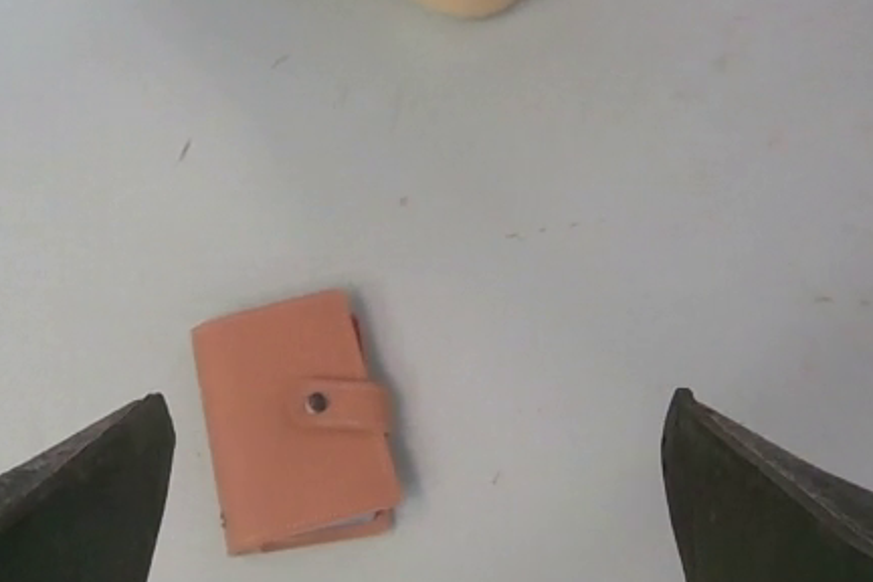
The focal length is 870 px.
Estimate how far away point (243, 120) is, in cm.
45.3
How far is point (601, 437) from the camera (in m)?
0.41
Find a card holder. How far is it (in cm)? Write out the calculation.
Location: (294, 401)
Endpoints: (279, 303), (319, 542)
Apparent size = √((319 - 279)² + (542 - 303)²) = 242 px
True size ≈ 10.9 cm
Distance from the camera = focal length · true size / apparent size = 870 · 10.9 / 242 = 39.2 cm
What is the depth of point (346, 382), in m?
0.39
